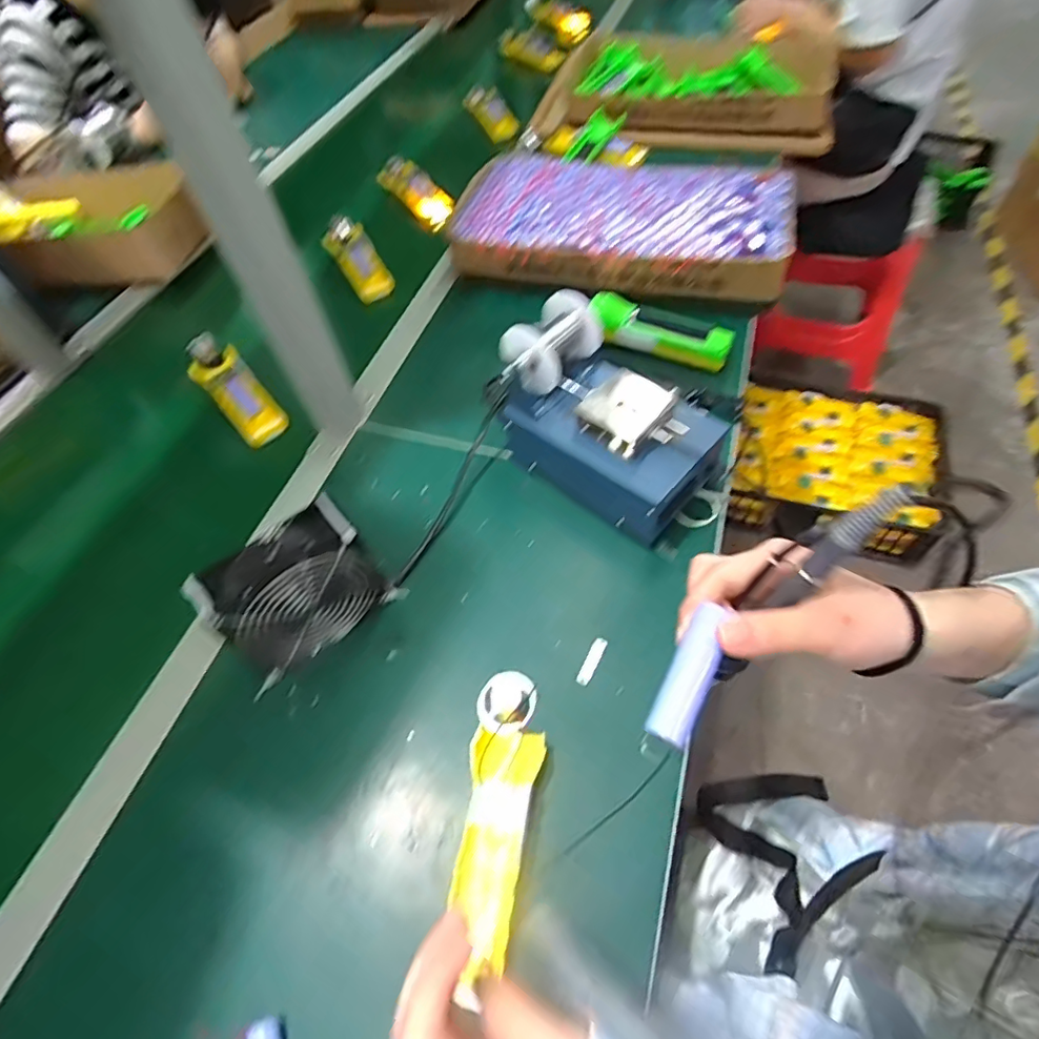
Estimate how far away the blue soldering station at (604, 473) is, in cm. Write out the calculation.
Opposite edges: (514, 386), (689, 500)
Physical span ~ 20.0 cm
Apparent span = sqrt((689 - 514)**2 + (500 - 386)**2) = 209 px
Focal length ~ 580 px
Distance from the camera = focal length * physical span / apparent span = 580 * 20.0 / 209 = 55.5 cm
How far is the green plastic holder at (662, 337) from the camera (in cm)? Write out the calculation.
Opposite edges: (590, 306), (730, 351)
Physical span ~ 17.0 cm
Apparent span = sqrt((730 - 590)**2 + (351 - 306)**2) = 147 px
Distance from the camera = focal length * physical span / apparent span = 580 * 17.0 / 147 = 67.1 cm
